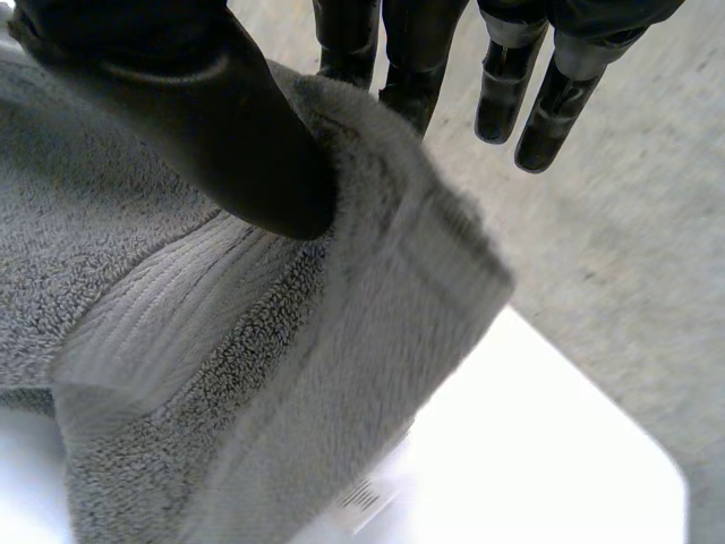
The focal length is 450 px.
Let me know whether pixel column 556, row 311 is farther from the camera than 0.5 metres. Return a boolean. True
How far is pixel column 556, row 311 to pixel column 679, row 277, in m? 0.150
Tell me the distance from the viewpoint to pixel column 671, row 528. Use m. 0.430
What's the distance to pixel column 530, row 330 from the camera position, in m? 0.627
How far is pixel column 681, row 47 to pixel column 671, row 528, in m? 0.526
